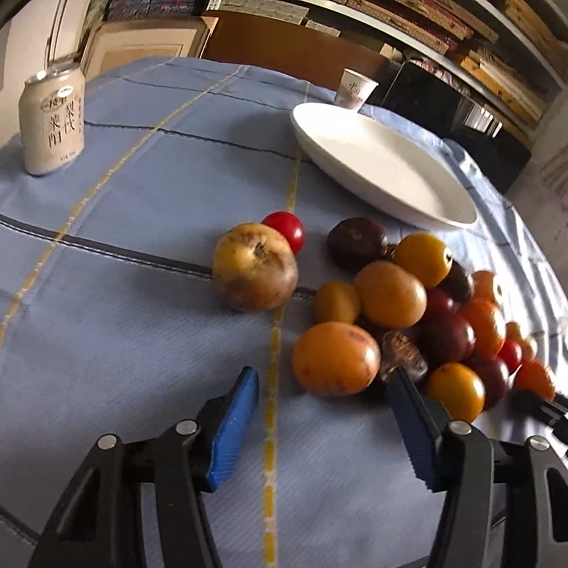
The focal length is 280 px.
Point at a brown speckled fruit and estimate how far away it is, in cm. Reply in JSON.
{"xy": [336, 358], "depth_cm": 11.9}
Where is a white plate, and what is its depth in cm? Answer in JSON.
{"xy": [359, 152], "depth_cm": 33.1}
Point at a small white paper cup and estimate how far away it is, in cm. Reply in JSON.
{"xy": [354, 88], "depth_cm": 41.8}
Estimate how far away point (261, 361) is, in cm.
13.7
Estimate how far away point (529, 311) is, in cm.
30.5
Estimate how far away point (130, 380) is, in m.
0.10
